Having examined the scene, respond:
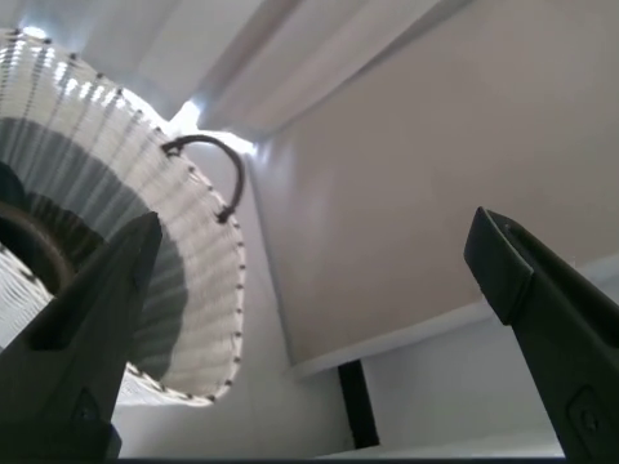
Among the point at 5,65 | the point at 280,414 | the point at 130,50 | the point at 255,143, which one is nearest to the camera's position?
the point at 5,65

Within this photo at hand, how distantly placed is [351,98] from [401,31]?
0.781 feet

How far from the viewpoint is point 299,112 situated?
4.330 ft

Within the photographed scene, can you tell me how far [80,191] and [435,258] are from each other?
802 mm

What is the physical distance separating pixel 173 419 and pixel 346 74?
0.999 meters

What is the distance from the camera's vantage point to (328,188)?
1.269 meters

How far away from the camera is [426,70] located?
114.7 cm

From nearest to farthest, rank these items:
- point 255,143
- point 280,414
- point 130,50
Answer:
point 130,50
point 280,414
point 255,143

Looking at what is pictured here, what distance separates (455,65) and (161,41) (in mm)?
738

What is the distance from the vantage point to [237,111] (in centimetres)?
120.9

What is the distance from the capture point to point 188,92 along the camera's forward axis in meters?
1.052

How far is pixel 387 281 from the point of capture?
1103mm

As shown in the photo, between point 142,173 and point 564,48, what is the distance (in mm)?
951

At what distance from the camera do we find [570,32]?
3.136 ft

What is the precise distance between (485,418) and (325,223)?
64.7cm

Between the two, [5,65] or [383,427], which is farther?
[383,427]

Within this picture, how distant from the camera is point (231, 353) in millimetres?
540

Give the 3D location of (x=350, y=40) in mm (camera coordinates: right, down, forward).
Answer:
(103, -492, 1070)

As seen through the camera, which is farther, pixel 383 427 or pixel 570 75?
pixel 383 427

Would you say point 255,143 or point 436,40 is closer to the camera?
point 436,40

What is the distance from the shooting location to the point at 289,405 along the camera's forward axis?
1.155 meters

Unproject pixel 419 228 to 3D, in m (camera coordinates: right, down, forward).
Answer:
(0.279, -0.009, 1.080)

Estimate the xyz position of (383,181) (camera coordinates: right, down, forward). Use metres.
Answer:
(0.203, -0.141, 1.166)
